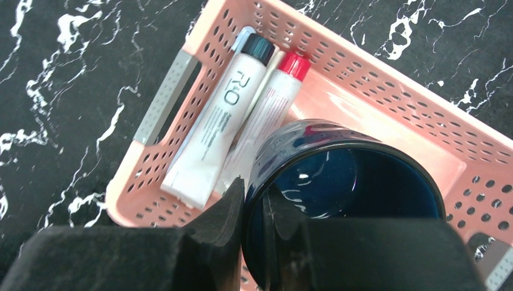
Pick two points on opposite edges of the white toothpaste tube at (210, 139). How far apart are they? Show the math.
Actual size: about 17.4 cm
Edges: (180, 200), (261, 37)
Size in the image = sqrt((261 - 180)^2 + (200 - 37)^2) = 182 px
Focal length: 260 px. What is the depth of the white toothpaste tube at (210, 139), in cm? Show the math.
Depth = focal length * actual size / size in the image = 260 * 17.4 / 182 = 24.9 cm
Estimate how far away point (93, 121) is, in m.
0.289
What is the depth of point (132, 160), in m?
0.204
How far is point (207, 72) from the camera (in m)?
0.234
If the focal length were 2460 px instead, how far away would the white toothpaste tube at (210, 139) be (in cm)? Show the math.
Depth = focal length * actual size / size in the image = 2460 * 17.4 / 182 = 235.2 cm
